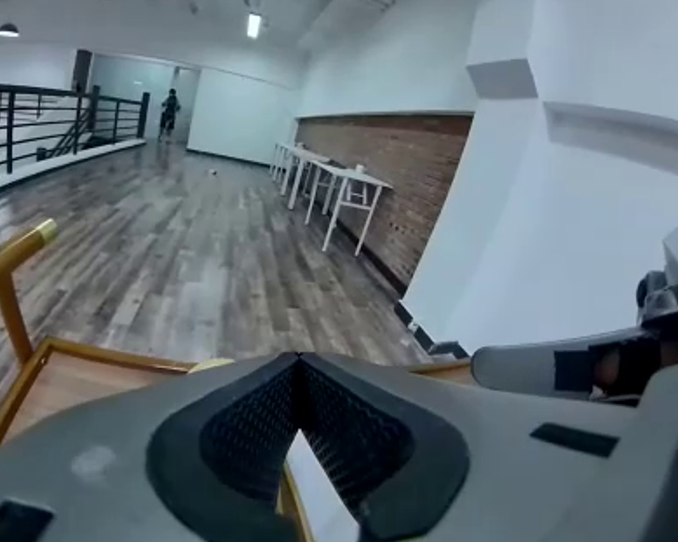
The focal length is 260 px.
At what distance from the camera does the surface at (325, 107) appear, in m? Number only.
3.658
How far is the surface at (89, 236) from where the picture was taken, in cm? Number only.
132.0
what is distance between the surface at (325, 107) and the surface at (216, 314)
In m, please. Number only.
3.717
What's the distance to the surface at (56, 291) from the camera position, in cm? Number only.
87.1
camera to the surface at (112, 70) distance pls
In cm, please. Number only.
300.7
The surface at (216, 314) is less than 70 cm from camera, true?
No
